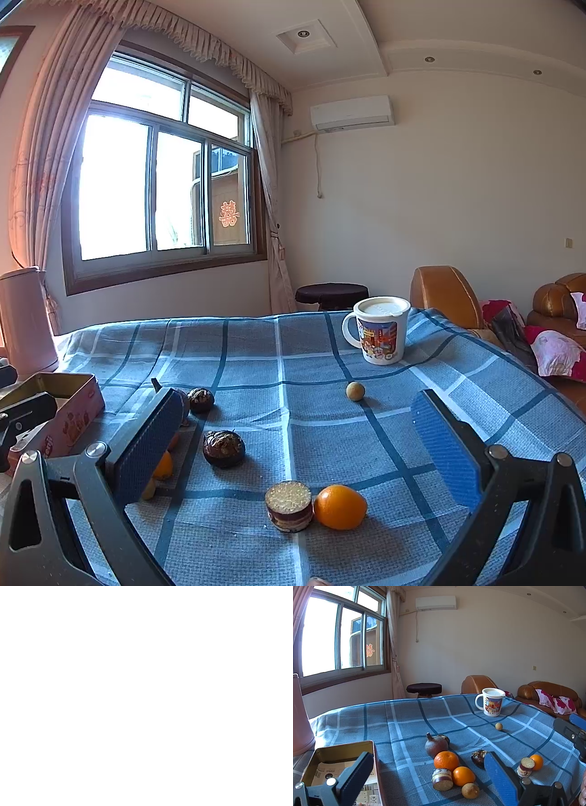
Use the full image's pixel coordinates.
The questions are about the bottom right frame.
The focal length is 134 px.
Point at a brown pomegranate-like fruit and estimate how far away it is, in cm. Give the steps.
Position in the image: (436, 745)
Edges: (432, 757), (438, 736)
Size in pixels = √((438 − 432)² + (757 − 736)²) = 22 px
Physical size ≈ 4.7 cm
Depth = focal length × physical size / size in pixels = 134 × 4.7 / 22 = 28.6 cm
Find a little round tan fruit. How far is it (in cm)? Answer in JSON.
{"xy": [498, 727], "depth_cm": 38.9}
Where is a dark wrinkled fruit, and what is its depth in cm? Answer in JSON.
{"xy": [478, 757], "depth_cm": 24.8}
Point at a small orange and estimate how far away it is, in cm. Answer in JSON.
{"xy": [536, 762], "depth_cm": 19.8}
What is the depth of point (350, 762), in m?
0.253
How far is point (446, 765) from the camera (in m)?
0.225
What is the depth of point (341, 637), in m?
1.148
